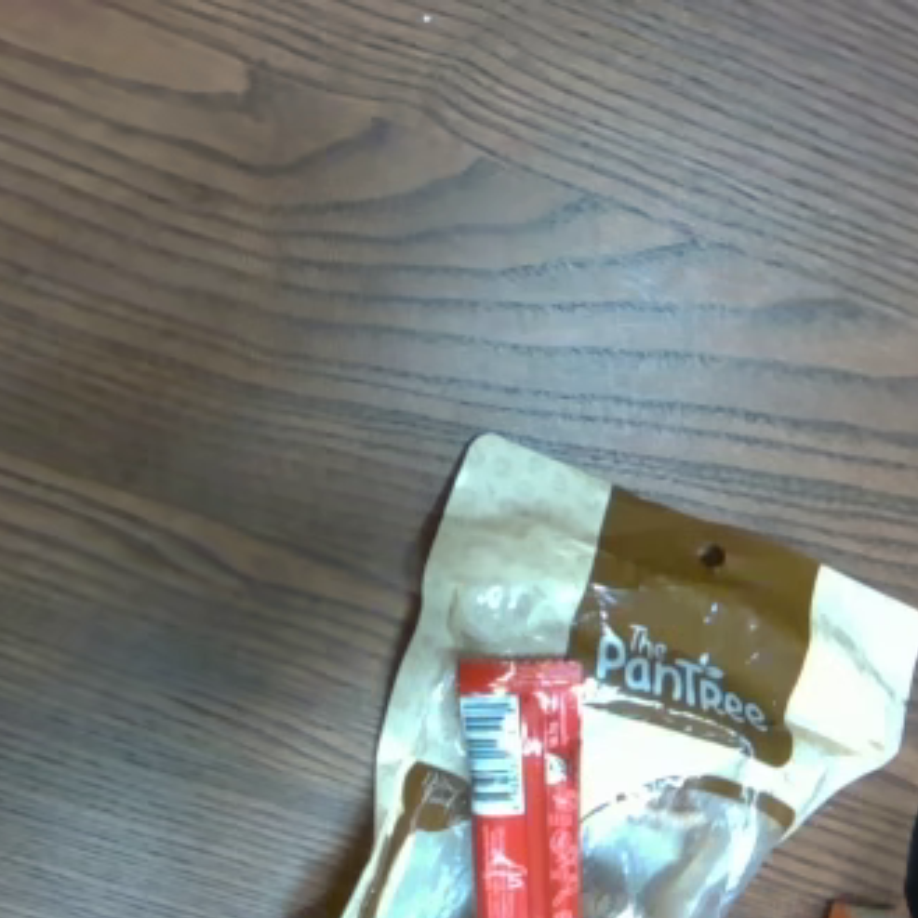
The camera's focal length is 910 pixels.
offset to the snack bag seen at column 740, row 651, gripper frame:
Right by 9.2 cm, down by 7.8 cm, forward by 14.2 cm.
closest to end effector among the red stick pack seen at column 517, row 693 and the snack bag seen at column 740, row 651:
The red stick pack.
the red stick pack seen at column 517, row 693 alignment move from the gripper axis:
Right by 2.7 cm, down by 8.0 cm.
